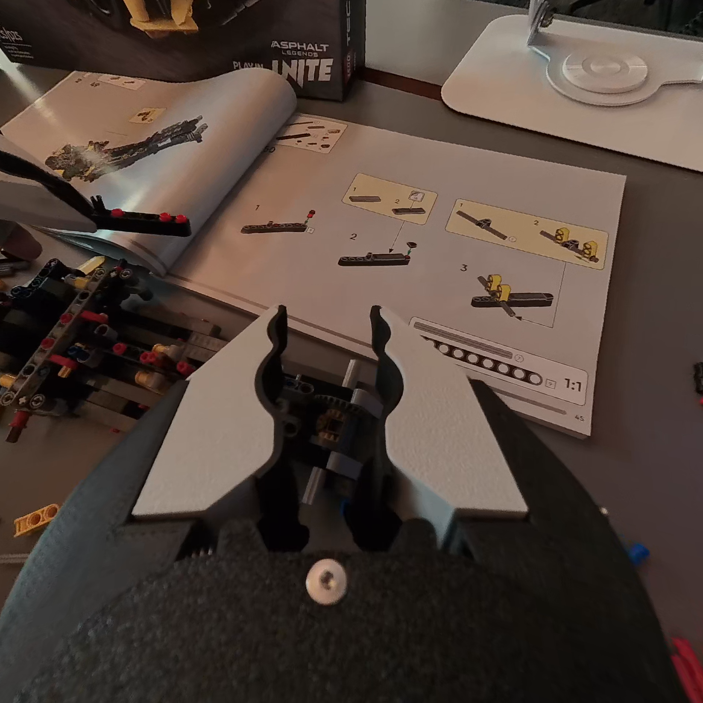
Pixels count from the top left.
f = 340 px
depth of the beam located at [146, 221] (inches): 7
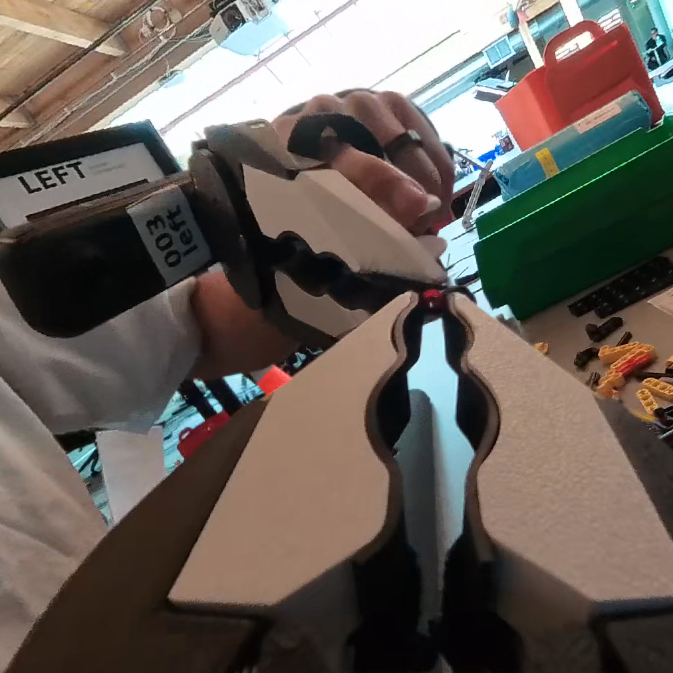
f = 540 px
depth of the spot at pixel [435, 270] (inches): 6
